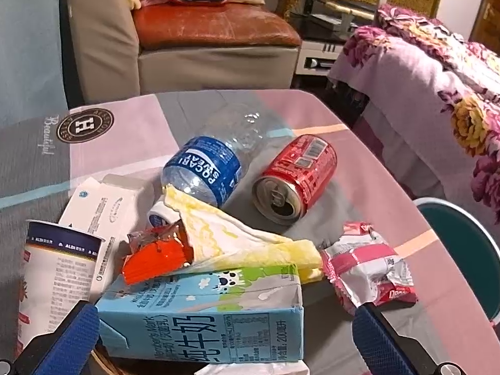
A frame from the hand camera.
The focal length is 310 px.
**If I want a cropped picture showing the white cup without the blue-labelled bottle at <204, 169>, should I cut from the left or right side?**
Right

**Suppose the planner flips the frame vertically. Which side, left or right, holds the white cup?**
Left

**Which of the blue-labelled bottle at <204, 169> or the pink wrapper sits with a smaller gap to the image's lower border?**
The pink wrapper

